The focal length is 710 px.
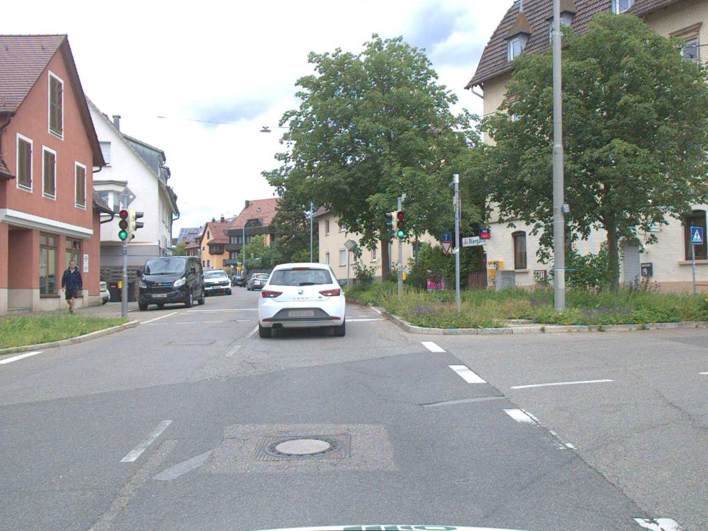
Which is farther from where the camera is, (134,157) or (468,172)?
(134,157)

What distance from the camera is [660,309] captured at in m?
16.6

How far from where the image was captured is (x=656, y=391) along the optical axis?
799 centimetres

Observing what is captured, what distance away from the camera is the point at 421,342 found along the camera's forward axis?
12.9m

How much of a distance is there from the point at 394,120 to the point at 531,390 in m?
21.2

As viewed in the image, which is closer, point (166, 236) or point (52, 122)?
point (52, 122)

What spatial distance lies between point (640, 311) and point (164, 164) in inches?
1470

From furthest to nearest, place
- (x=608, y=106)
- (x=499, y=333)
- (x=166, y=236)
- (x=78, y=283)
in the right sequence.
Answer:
1. (x=166, y=236)
2. (x=78, y=283)
3. (x=608, y=106)
4. (x=499, y=333)

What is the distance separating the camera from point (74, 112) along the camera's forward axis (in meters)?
27.6

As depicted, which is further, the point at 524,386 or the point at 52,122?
the point at 52,122

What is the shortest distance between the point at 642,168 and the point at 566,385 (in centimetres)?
1090

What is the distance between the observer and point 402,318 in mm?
16672

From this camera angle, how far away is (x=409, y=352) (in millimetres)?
11620

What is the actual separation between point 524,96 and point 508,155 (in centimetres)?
199

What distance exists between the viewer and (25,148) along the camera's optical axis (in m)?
23.2

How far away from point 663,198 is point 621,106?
8.82ft

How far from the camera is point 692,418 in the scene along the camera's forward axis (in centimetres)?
670

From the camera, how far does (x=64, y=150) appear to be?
26534 mm

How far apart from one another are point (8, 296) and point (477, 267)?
25429 millimetres

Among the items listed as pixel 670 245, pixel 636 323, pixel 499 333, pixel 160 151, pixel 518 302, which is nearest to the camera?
pixel 499 333

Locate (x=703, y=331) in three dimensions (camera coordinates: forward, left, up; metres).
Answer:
(15.16, -7.45, -1.34)

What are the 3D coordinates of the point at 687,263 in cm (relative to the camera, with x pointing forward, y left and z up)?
(2852, -1338, 8)

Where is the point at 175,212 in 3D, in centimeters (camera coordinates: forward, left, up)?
(5252, 1306, 374)
